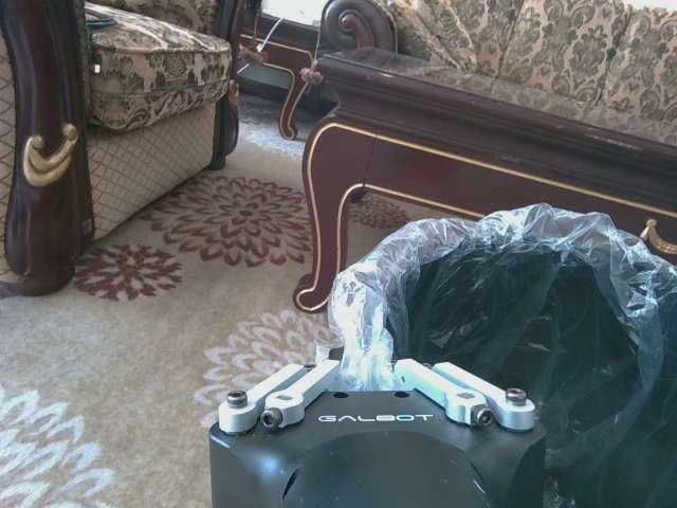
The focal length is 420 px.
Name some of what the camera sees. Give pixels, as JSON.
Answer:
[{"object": "trash bin", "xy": [529, 319]}]

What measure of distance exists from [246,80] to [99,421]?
2332 millimetres

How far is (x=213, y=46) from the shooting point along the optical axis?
40.36 inches

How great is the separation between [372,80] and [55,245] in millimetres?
609

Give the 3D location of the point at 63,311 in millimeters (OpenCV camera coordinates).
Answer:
(-494, 92, 739)

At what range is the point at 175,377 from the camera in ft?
2.217

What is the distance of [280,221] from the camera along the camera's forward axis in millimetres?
1229

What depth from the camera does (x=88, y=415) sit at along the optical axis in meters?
0.585

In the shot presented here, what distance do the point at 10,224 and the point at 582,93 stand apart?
237.6cm

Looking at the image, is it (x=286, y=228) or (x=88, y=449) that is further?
(x=286, y=228)

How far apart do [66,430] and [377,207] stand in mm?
1129

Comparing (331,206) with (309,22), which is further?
(309,22)

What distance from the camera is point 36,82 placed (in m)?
0.601

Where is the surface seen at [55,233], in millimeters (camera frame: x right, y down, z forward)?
(-493, -47, 716)

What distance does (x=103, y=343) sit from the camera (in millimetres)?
699

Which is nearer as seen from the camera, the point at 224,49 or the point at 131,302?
the point at 131,302

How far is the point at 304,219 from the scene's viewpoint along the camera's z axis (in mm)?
1273

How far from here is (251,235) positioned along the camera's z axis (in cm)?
112.3
